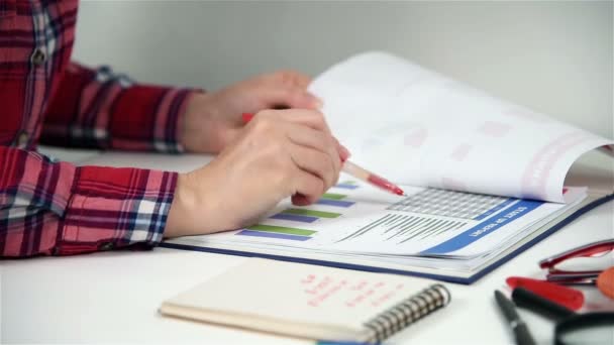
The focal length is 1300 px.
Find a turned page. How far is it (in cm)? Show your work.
Location: (445, 131)
Opposite edges: (310, 89), (569, 167)
Apparent size = sqrt((569 - 310)**2 + (167 - 89)**2) = 270 px
Actual size ~ 21.3 cm
Depth = focal length * actual size / apparent size = 1300 * 21.3 / 270 = 102.6 cm
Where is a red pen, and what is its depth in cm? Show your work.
Location: (357, 171)
Opposite edges: (242, 115), (404, 194)
Apparent size = sqrt((404 - 242)**2 + (194 - 115)**2) = 180 px
Actual size ~ 13.2 cm
Depth = focal length * actual size / apparent size = 1300 * 13.2 / 180 = 95.3 cm
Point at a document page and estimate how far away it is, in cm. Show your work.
Location: (395, 222)
Opposite edges: (174, 240), (583, 195)
Apparent size = sqrt((583 - 174)**2 + (240 - 195)**2) = 411 px
Actual size ~ 28.3 cm
Depth = focal length * actual size / apparent size = 1300 * 28.3 / 411 = 89.5 cm
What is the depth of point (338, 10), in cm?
128.5
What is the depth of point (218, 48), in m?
1.36
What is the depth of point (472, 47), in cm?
123.1
